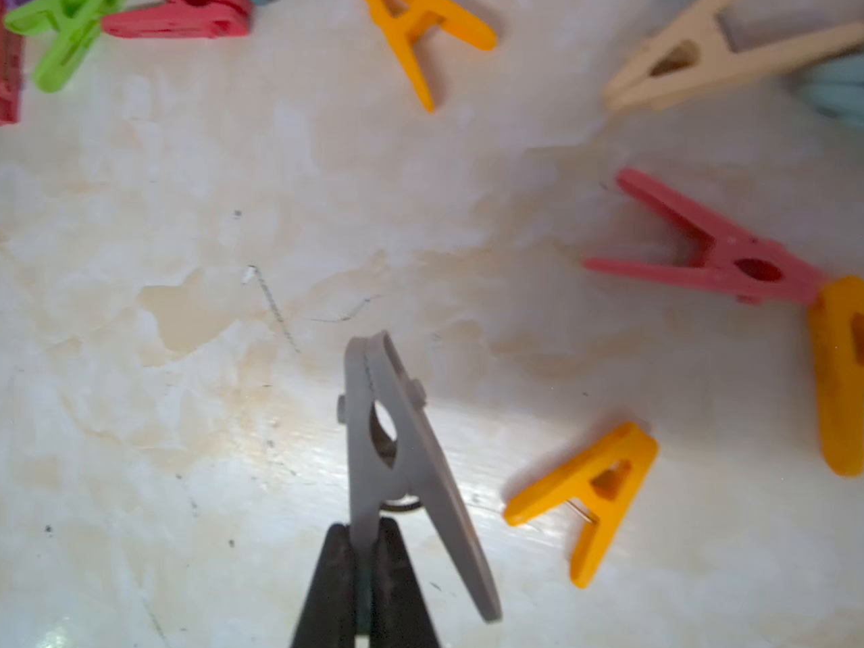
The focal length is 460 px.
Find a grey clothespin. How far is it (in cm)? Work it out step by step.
Location: (396, 466)
Opposite edges: (350, 507), (450, 470)
Span in the image = sqrt((450 - 350)^2 + (507 - 470)^2) = 107 px
True span ≈ 2.0 cm
Depth = focal length * true span / span in the image = 460 * 2.0 / 107 = 8.6 cm
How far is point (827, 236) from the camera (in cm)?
13.0
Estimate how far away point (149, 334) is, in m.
0.184
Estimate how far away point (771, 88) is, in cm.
13.1
